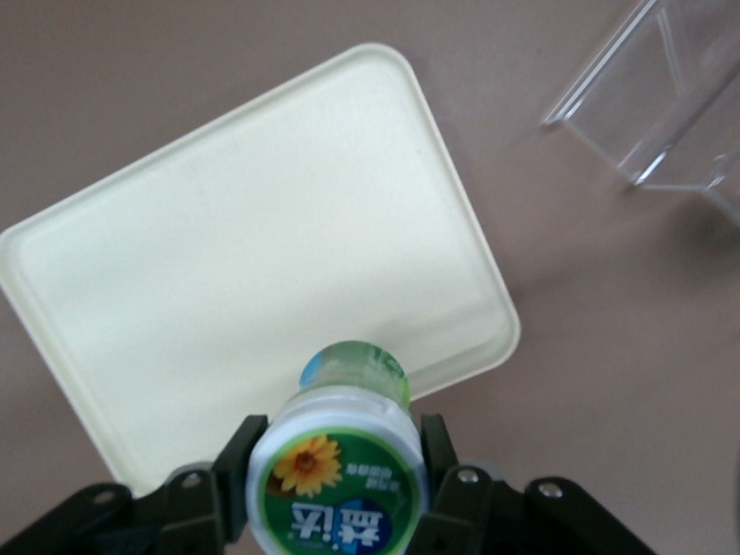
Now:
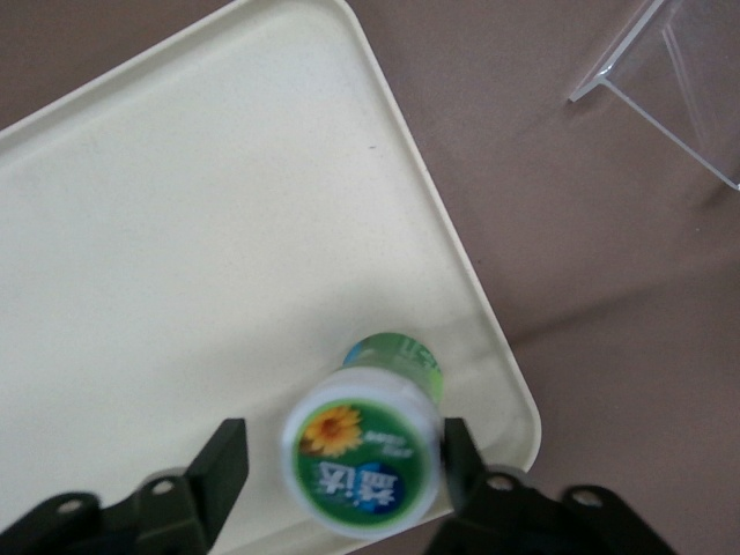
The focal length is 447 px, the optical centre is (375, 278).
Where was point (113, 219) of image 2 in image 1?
[248, 195]
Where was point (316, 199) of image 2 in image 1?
[382, 184]
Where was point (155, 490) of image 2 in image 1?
on the gripper
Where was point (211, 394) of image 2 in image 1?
[310, 309]
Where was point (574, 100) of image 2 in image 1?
[546, 123]
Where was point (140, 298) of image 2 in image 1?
[265, 247]
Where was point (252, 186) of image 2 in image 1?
[340, 175]
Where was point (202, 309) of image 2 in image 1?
[306, 254]
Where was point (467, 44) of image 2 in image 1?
[481, 86]
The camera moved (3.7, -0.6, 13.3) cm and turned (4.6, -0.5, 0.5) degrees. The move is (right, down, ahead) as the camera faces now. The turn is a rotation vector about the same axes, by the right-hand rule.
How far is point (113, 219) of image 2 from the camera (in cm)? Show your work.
Same point in image 1: (248, 195)
Lens distortion: small
Corrected for the turn = (248, 195) rotated by (-4.6, 0.5, -0.5) degrees = (253, 233)
Shift in x = 253 − 113 = 140 px
Pixels from centre = 253 − 375 = -122 px
Depth = (focal length × move right − pixels from centre × move ahead) ÷ shift = (447 × 3.7 − (-122) × 13.3) ÷ 140 = (1653.9 − (-1622.6)) ÷ 140 = 3276.5 ÷ 140 = 23.4 cm
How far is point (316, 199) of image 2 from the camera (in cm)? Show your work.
Same point in image 1: (382, 184)
Lens distortion: small
Corrected for the turn = (382, 184) rotated by (-4.6, 0.5, -0.5) degrees = (385, 221)
Shift in x = 385 − 316 = 69 px
Pixels from centre = 385 − 375 = 10 px
Depth = (focal length × move right − pixels from centre × move ahead) ÷ shift = (447 × 3.7 − 10 × 13.3) ÷ 69 = (1653.9 − 133) ÷ 69 = 1520.9 ÷ 69 = 22.0 cm
